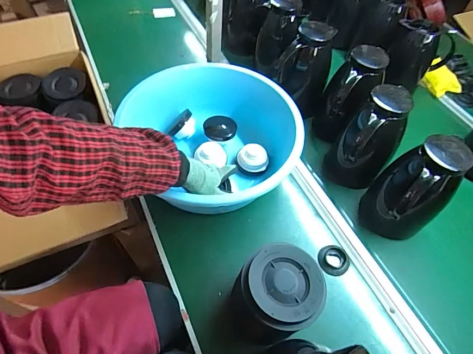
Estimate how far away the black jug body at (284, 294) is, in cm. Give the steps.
Opposite edges: (275, 243), (275, 343)
Actual size ≈ 16.1 cm
Size in the image = 343 - 243 = 100 px
Focal length ≈ 310 px
Depth = focal length * actual size / size in the image = 310 * 16.1 / 100 = 49.9 cm
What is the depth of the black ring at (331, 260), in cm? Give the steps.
Opposite edges: (317, 260), (349, 260)
Actual size ≈ 6.3 cm
Size in the image = 349 - 317 = 32 px
Depth = focal length * actual size / size in the image = 310 * 6.3 / 32 = 61.0 cm
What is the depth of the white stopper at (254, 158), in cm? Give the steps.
Opposite edges: (236, 159), (268, 159)
Actual size ≈ 7.5 cm
Size in the image = 268 - 236 = 32 px
Depth = focal length * actual size / size in the image = 310 * 7.5 / 32 = 72.7 cm
